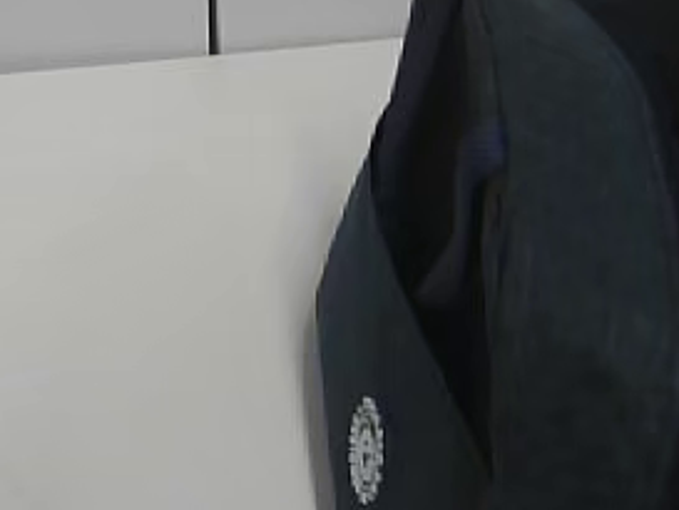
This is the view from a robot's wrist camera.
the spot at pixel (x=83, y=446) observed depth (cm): 48
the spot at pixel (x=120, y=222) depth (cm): 61
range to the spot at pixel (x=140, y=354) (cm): 53
